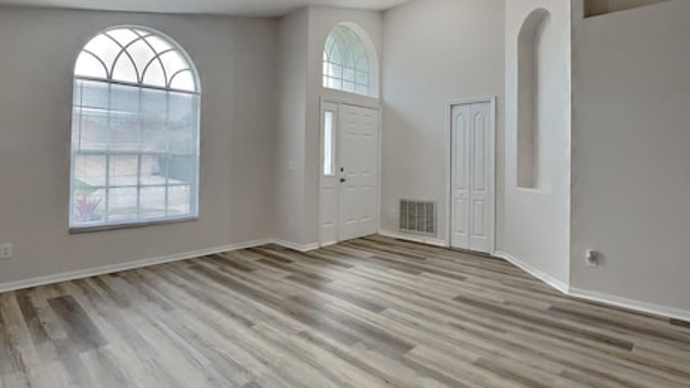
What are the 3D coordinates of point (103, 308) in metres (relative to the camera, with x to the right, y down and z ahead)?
(-1.94, 0.91, 3.03)

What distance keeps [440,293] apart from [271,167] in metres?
2.92

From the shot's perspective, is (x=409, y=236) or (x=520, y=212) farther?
(x=409, y=236)

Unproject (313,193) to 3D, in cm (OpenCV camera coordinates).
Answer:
(-42, -1, 507)

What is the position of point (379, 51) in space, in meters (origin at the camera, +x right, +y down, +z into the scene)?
(0.52, -2.19, 5.80)

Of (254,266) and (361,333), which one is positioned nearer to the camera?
(361,333)

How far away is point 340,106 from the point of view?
209 inches

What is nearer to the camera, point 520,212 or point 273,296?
point 273,296

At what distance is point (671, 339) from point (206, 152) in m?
4.67

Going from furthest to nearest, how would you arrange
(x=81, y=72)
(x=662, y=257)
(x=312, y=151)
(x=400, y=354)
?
(x=312, y=151), (x=81, y=72), (x=662, y=257), (x=400, y=354)

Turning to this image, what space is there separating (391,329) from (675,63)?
3.00 metres

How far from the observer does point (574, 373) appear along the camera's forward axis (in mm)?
2188

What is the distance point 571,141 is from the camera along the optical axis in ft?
11.2

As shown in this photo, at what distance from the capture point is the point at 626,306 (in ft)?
10.5

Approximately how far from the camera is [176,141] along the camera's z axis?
450 centimetres

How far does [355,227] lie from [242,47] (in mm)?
2941

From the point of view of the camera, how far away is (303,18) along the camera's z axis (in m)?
4.90

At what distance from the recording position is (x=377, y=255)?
4.73 metres

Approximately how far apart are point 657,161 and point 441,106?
263cm

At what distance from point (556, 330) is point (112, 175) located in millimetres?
4370

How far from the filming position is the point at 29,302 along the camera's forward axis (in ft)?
10.3

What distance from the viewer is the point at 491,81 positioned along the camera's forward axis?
4.79m

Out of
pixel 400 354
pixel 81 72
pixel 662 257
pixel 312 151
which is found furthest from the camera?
pixel 312 151
